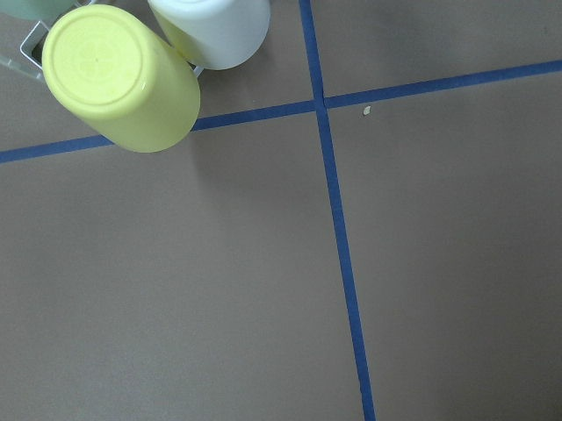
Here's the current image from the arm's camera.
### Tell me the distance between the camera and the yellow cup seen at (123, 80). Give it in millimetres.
It's 199 millimeters away.

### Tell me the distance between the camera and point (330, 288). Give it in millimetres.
It's 367 millimeters away.

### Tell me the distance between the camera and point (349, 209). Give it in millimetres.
It's 364 millimeters away.

